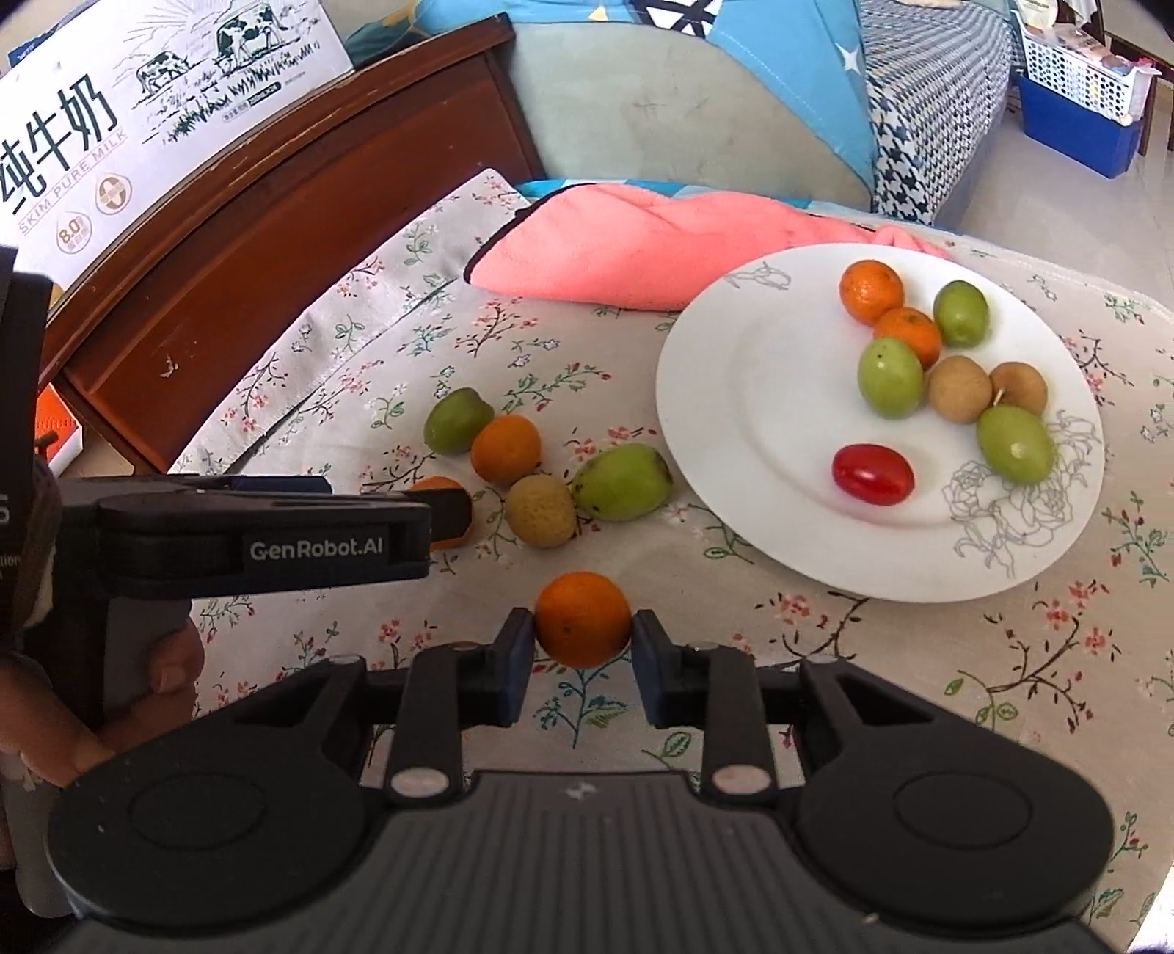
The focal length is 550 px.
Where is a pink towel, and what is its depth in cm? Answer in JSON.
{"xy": [601, 243], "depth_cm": 30.5}
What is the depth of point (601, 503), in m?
0.20
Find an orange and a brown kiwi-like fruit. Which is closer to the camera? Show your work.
Orange: pixel (580, 614), depth ≈ 13.1 cm
Brown kiwi-like fruit: pixel (960, 389), depth ≈ 17.1 cm
Depths: 13.1 < 17.1
Closer: orange
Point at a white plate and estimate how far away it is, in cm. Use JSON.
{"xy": [760, 402], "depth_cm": 22.2}
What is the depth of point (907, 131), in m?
0.31
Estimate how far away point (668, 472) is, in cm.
20.1
